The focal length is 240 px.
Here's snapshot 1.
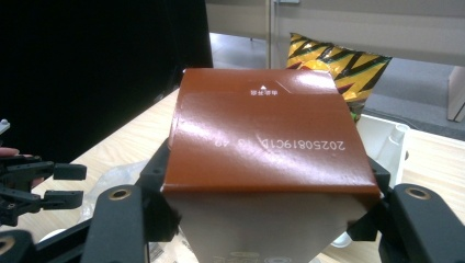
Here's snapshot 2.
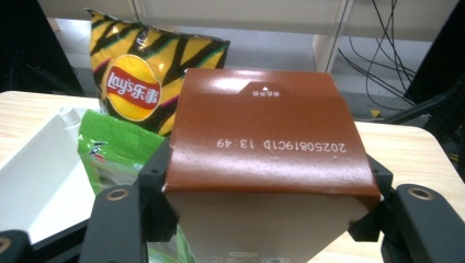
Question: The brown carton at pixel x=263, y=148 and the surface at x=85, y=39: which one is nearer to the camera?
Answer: The brown carton at pixel x=263, y=148.

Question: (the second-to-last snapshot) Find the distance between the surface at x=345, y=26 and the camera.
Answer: Approx. 143.8cm.

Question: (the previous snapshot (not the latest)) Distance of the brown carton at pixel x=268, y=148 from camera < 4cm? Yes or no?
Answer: No.

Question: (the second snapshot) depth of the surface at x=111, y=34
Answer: Approx. 20.8cm.

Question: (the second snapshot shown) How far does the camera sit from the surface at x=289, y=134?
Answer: Approx. 7.2cm.

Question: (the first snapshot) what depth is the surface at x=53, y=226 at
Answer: Approx. 38.2cm.

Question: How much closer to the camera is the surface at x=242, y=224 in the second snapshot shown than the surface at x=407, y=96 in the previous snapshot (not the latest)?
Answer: 156.0cm.

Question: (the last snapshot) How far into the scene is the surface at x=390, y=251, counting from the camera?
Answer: Approx. 6.5cm.

